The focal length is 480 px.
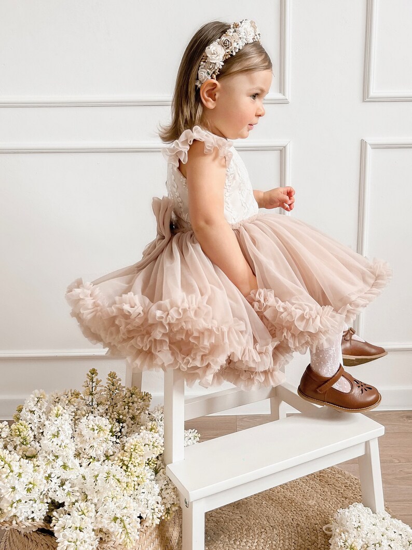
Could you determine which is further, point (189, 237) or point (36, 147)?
point (36, 147)

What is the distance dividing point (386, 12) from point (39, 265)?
135cm

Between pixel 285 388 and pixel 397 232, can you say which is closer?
pixel 285 388

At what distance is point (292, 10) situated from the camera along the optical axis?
1.45m

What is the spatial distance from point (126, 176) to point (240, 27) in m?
0.71

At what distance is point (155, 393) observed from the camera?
1729mm

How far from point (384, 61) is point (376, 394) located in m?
1.04

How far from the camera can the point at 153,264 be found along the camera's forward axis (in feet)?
3.21

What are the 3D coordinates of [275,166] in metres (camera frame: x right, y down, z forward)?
(0.22, -0.35, 1.55)

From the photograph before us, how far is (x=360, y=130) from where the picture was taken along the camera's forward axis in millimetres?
1549

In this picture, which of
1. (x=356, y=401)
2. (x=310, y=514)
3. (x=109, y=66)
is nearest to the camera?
(x=356, y=401)

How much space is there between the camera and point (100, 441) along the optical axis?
0.97 meters

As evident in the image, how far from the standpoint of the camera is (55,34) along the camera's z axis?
4.74 feet

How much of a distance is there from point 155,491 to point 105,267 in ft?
2.77

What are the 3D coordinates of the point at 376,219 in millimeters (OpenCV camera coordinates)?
(572, -184, 1621)

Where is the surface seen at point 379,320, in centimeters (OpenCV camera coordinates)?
(61, 16, 170)

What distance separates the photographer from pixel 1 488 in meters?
0.82

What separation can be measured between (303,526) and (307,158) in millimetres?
1063

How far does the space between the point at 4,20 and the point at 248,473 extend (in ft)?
4.63

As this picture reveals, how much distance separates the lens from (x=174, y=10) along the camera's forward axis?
4.73 ft

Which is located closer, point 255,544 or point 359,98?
point 255,544

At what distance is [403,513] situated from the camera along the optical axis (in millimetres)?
1237

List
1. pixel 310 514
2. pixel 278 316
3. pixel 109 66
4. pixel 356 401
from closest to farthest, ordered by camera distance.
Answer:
pixel 278 316 < pixel 356 401 < pixel 310 514 < pixel 109 66
